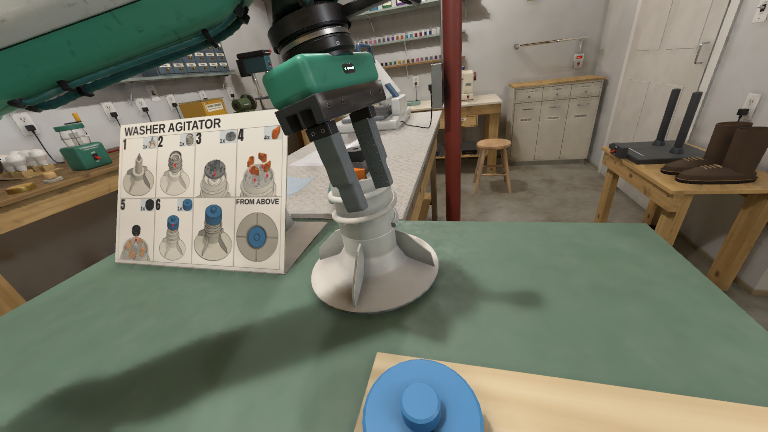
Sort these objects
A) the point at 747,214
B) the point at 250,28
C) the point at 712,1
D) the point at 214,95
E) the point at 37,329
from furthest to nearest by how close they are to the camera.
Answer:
1. the point at 250,28
2. the point at 214,95
3. the point at 712,1
4. the point at 747,214
5. the point at 37,329

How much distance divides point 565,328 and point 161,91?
9.581 feet

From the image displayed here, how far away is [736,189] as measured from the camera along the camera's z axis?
1.164 m

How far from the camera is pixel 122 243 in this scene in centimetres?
61.0

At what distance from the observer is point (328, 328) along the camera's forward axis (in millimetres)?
390

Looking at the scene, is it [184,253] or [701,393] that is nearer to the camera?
[701,393]

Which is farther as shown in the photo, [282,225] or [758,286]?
[758,286]

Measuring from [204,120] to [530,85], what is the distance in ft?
10.117

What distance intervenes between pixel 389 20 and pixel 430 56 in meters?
0.602

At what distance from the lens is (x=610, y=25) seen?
8.639 ft

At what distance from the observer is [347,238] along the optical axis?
43.6 cm

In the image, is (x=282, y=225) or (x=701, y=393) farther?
(x=282, y=225)

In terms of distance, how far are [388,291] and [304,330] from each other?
12.9 cm

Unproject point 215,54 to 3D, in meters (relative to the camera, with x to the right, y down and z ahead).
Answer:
(-1.488, -1.426, 2.494)

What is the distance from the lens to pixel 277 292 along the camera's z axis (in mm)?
470

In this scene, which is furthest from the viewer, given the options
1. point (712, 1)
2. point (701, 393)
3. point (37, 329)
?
point (712, 1)

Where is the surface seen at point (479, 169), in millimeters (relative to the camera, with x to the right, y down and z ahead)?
(881, -429, 2605)

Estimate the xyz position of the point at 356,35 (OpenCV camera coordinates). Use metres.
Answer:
(-0.319, -2.096, 3.280)

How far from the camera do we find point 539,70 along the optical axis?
9.953 ft

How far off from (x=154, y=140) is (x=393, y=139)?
963 mm

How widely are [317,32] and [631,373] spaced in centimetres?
43.7

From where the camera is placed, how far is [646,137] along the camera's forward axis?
81.61 inches

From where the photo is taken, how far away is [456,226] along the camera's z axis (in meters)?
0.589
